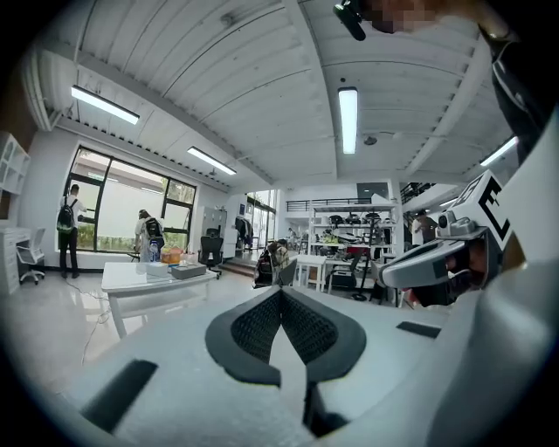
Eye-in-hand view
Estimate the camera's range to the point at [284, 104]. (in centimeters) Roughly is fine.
148 cm, roughly.
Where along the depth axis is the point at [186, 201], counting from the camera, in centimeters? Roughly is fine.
The point at [186, 201] sits about 370 cm away.
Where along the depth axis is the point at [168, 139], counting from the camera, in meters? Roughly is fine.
Estimated at 2.00 m.
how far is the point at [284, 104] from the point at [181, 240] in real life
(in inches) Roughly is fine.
Approximately 171 in.
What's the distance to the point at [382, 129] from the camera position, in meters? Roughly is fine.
Estimated at 1.63 m.
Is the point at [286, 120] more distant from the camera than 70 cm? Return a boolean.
true
